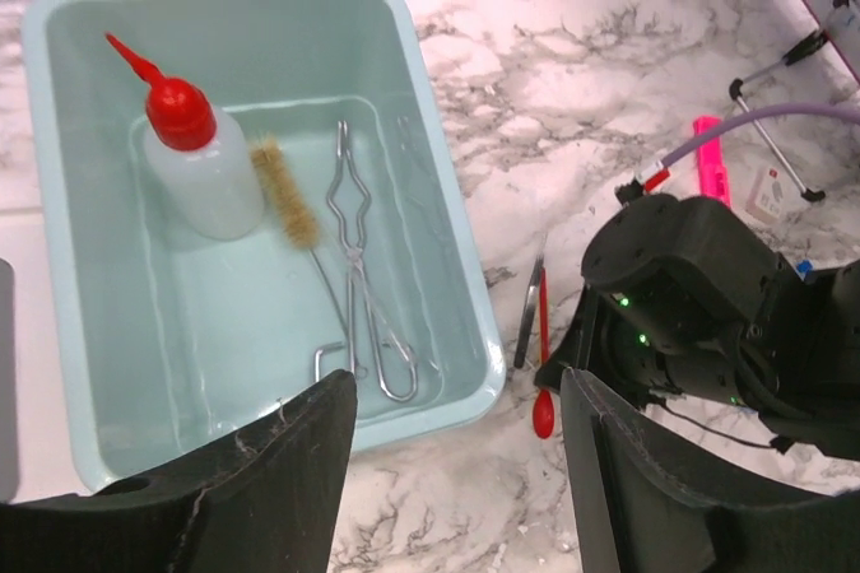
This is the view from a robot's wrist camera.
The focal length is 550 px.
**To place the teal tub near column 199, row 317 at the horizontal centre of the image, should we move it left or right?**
Right

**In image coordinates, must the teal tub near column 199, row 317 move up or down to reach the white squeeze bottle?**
Up

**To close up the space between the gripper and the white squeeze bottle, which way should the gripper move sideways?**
Left

